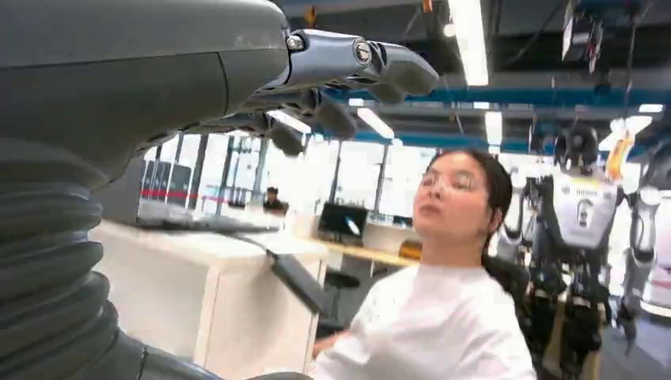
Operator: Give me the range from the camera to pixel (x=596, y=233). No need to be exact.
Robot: Roughly 1.5m from the viewpoint.
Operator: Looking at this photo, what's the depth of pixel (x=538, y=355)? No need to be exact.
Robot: Somewhere near 1.7m.
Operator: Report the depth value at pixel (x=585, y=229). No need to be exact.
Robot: 1.5m from the camera.
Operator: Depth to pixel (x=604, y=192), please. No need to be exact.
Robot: Maybe 1.5m.
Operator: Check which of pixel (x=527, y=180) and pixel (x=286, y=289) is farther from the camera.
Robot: Pixel (x=527, y=180) is farther.
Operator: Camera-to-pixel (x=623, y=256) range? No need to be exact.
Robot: It's about 1.6m away.
